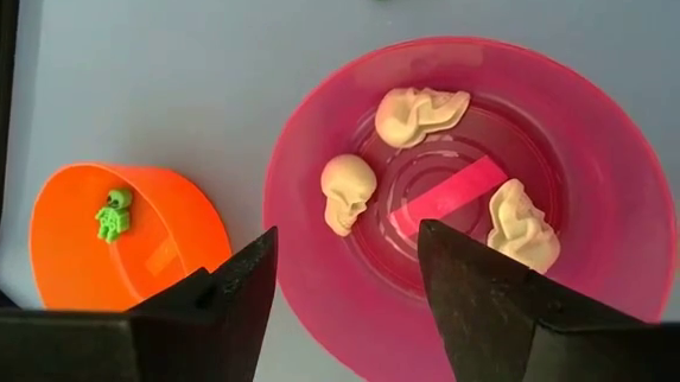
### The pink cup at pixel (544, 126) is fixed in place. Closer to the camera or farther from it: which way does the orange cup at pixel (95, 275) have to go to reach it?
closer

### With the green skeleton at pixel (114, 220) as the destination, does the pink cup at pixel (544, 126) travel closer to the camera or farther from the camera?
farther

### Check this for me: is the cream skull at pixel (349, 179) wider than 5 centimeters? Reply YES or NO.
NO

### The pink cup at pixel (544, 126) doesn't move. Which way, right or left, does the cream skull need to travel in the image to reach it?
right

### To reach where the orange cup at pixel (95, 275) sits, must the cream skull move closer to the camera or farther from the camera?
farther

